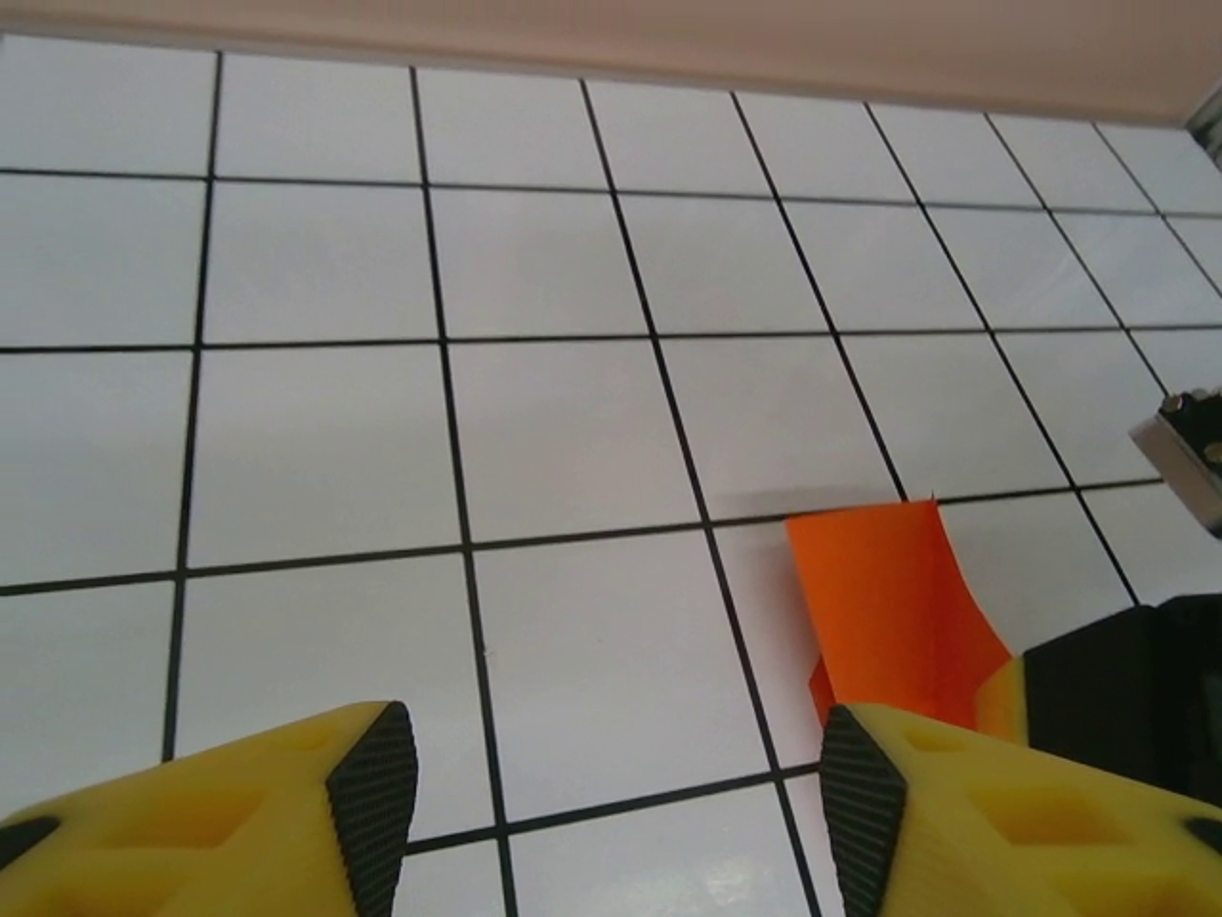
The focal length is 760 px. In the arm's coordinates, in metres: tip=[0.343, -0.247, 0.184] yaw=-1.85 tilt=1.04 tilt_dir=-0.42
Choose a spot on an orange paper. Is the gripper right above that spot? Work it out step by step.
Orange paper: at (902, 629)
Where the gripper would land: (482, 857)
Error right in the picture ≈ 0.157 m
Error up in the picture ≈ 0.084 m
Picture right, in the arm's axes = (cos(yaw), sin(yaw)) = (cos(-1.85), sin(-1.85)) = (-0.276, -0.961)
Picture up, in the arm's axes = (-sin(yaw), cos(yaw)) = (0.961, -0.276)
Move = error right × picture right + error up × picture up = 0.157 × (-0.276, -0.961) + 0.084 × (0.961, -0.276) = (0.037, -0.174) m
New position = tip + move = (0.343, -0.247) + (0.037, -0.174) = (0.380, -0.421) m
Length of the move = √(0.037² + (-0.174)²) = 0.178 m
Lined up (within 0.02 m)? 0.178 ≥ 0.02, so no
